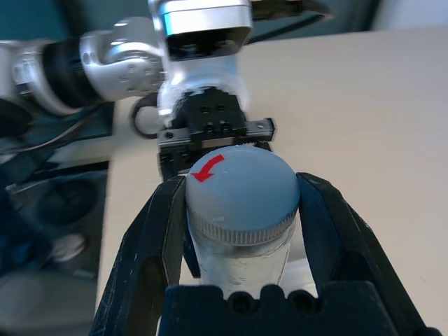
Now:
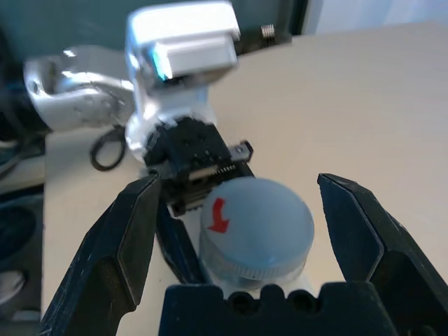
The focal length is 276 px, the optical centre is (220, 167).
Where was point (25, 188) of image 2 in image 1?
[91, 164]
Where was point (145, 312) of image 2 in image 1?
hidden
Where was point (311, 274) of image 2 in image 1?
hidden
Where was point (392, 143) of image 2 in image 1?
out of view
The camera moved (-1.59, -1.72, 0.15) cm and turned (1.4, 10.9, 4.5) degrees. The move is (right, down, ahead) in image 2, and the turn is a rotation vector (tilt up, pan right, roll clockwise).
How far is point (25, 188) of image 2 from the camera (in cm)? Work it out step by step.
Same point in image 1: (91, 164)
Lens distortion: small
Corrected for the turn = (91, 164) rotated by (-1.4, -10.9, -4.5) degrees = (20, 184)
Disparity in x = 20 - 25 = -5 px, too small to triangulate
Depth ≈ 117.0 cm
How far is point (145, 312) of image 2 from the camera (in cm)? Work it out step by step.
Same point in image 1: hidden, so can't triangulate
Depth ≈ 24.8 cm
